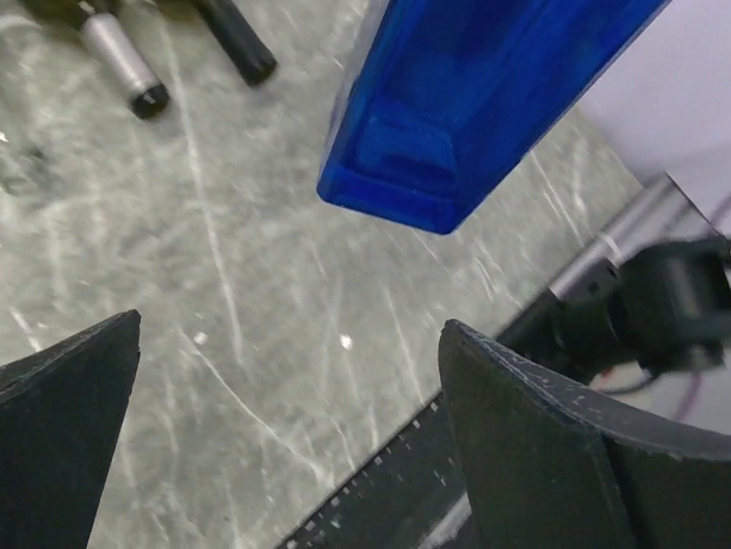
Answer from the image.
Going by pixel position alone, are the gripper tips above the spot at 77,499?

yes

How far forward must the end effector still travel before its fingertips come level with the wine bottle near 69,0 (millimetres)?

272

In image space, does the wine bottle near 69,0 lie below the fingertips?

no

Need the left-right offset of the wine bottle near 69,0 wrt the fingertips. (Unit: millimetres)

157 left

